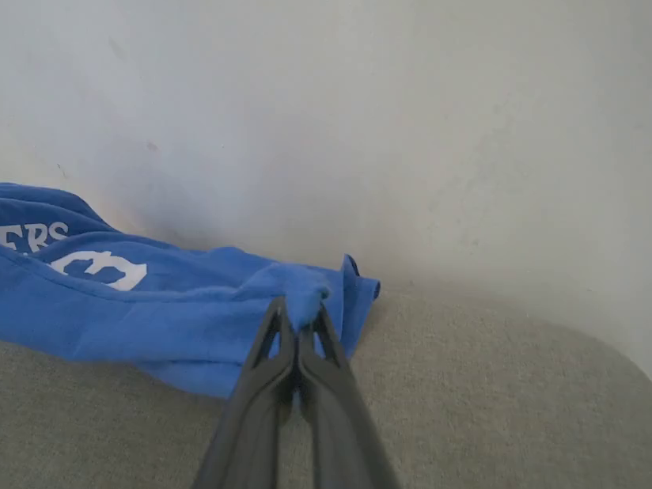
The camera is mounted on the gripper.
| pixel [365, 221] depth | 364mm |
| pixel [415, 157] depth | 313mm |
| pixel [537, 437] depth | 239mm |
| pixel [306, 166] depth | 338mm |
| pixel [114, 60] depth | 305mm |
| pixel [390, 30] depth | 257mm |
